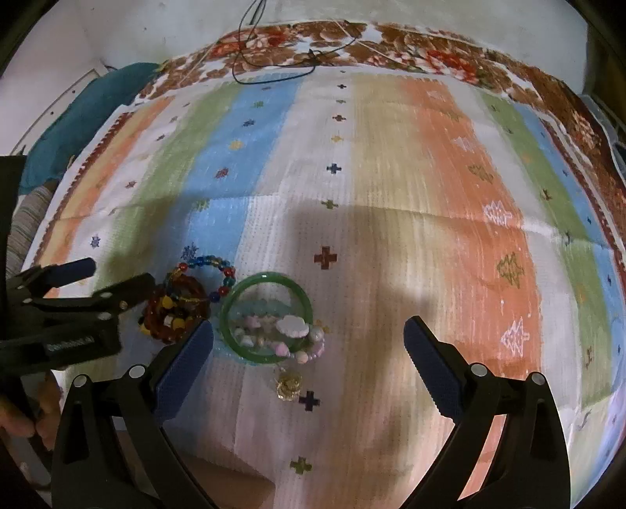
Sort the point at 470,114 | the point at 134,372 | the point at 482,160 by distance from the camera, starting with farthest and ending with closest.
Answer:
the point at 470,114 > the point at 482,160 > the point at 134,372

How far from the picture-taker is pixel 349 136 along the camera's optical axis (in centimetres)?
28.4

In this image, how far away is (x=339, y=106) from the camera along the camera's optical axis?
1.067 feet

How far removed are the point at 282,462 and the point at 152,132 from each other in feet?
1.877

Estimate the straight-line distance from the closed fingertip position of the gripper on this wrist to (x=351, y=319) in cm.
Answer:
6.0

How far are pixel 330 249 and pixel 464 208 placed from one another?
0.506ft

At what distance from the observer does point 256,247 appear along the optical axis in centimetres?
21.8

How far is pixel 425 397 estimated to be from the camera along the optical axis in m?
0.143

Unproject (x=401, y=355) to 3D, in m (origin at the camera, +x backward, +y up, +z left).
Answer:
(-0.162, -0.075, -0.067)

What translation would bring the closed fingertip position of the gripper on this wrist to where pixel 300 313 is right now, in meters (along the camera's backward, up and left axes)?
(-0.057, -0.008, 0.011)

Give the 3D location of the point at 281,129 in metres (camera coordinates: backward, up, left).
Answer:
(-0.307, 0.180, 0.045)

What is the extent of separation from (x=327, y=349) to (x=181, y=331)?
4.80 inches

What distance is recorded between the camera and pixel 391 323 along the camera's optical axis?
0.575ft

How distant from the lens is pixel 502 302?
0.556 ft

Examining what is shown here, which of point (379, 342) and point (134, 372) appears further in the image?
point (379, 342)

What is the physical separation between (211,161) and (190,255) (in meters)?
0.147

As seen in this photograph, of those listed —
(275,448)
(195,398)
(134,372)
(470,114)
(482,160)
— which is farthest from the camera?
(470,114)

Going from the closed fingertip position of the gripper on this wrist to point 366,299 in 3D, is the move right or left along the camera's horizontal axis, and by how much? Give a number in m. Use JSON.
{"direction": "right", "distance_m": 0.042}

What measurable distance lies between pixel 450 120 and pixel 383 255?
296 mm

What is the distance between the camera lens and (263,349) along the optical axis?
168 mm

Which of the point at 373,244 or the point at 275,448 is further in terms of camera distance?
the point at 373,244

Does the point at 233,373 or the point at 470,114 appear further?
the point at 470,114

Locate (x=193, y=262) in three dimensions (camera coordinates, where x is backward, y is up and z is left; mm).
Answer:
(-217, -6, 117)

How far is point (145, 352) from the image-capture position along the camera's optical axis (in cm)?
17.8

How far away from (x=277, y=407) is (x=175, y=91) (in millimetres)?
747

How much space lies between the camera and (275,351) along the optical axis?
16.0 cm

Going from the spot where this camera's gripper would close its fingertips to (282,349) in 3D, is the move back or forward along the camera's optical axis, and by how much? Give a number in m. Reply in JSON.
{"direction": "forward", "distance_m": 0.029}
